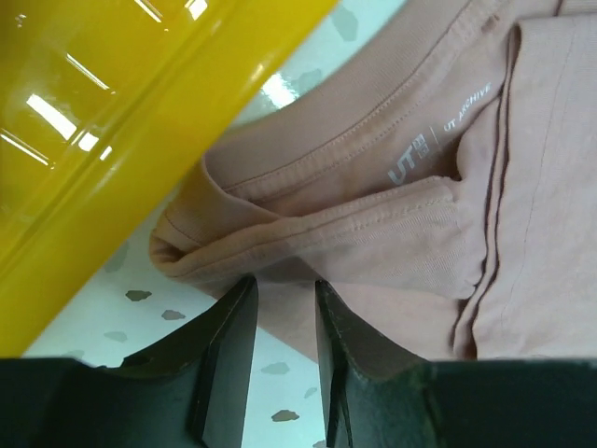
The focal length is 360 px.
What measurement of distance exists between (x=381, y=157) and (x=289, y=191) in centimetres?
3.8

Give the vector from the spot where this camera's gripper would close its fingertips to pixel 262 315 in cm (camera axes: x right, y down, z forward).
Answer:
(-1.0, 1.3, 0.7)

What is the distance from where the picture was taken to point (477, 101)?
145mm

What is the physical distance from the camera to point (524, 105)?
0.152m

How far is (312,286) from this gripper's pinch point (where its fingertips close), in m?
0.012

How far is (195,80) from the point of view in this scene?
0.352 feet

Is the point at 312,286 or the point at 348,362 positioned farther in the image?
the point at 312,286

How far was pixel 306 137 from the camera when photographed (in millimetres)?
133

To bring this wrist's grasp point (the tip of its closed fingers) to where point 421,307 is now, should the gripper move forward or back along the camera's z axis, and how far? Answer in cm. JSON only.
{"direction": "forward", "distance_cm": 3.4}

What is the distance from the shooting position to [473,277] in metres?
0.168

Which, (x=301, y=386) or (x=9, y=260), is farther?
(x=301, y=386)

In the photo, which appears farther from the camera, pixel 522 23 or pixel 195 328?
pixel 522 23

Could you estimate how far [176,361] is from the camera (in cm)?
7.0

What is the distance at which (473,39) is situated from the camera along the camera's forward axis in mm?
135

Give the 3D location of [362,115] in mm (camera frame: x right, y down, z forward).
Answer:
(22, -42, 135)

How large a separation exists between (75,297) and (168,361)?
0.284 feet

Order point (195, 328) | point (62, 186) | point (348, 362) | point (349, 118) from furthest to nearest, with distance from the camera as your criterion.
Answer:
point (349, 118), point (62, 186), point (195, 328), point (348, 362)

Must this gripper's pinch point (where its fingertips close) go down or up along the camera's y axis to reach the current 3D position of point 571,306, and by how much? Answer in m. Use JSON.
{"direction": "down", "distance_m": 0.023}

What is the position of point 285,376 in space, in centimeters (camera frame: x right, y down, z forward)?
(-0.9, 7.4, 17.8)

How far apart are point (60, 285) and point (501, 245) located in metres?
0.181

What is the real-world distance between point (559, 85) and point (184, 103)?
0.502 ft

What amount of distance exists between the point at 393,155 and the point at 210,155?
0.223 ft

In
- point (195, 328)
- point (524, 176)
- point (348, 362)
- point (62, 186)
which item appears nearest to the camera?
point (348, 362)

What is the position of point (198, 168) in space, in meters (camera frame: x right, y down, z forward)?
(-0.034, -0.019, 0.116)

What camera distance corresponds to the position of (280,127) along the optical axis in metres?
0.129

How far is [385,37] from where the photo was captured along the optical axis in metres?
0.126

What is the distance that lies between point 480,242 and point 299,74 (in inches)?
4.20
